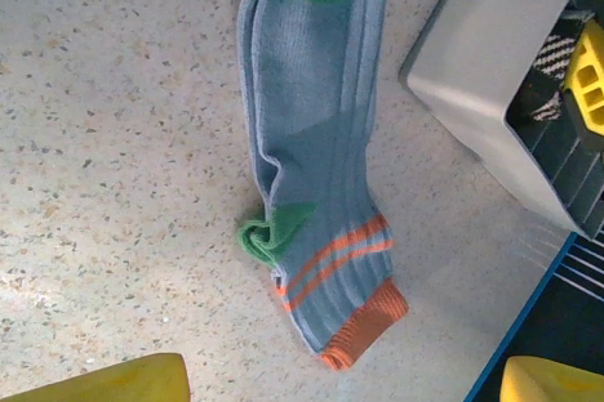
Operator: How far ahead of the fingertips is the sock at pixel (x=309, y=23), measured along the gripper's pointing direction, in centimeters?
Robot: 18.5 centimeters more.
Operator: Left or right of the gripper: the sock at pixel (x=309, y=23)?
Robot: Left, I think.
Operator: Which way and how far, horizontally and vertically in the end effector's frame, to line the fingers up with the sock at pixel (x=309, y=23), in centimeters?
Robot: Move 1.8 centimeters left and 3.8 centimeters up.
